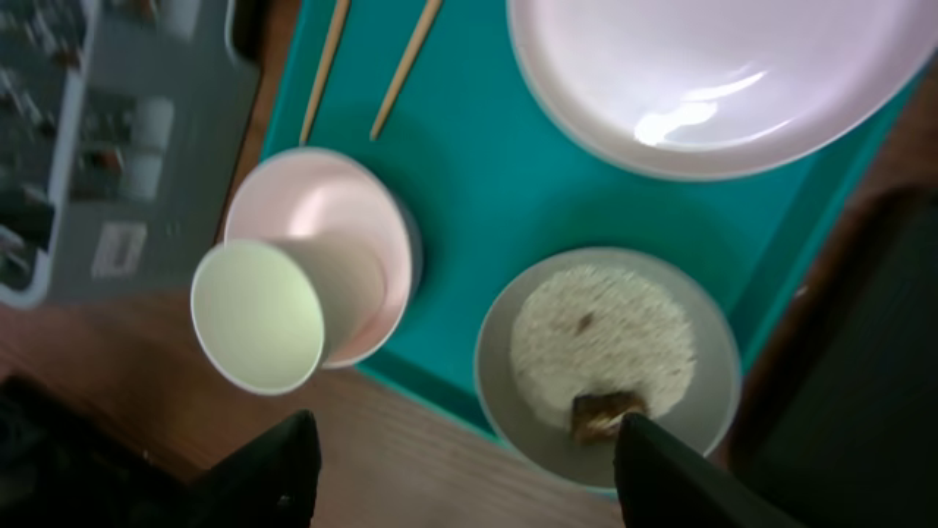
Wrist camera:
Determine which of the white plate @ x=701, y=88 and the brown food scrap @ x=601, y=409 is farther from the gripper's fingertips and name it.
white plate
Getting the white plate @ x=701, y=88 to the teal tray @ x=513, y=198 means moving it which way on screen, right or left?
left
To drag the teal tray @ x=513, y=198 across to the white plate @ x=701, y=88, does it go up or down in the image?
up
